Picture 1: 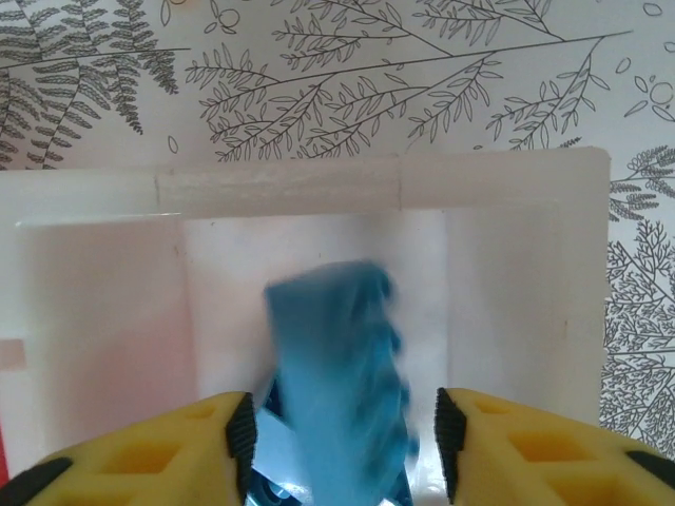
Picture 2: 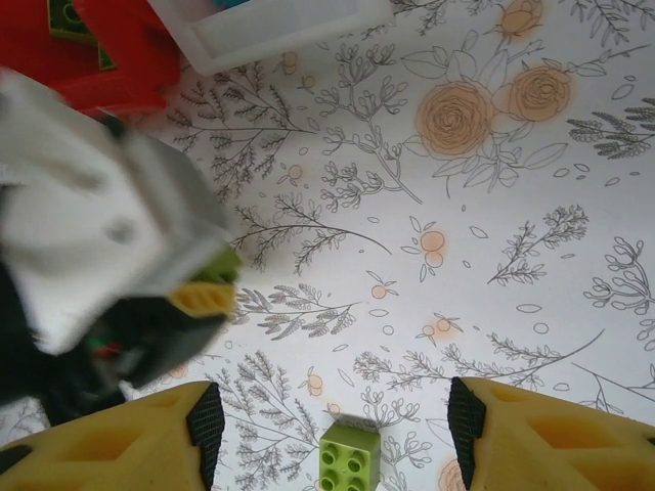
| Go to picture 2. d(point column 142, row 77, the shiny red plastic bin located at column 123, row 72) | 0.01 m. |
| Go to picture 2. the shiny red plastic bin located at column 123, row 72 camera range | 0.24 m. |
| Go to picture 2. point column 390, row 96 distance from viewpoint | 0.22 m. |
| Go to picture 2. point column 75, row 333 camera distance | 0.14 m. |
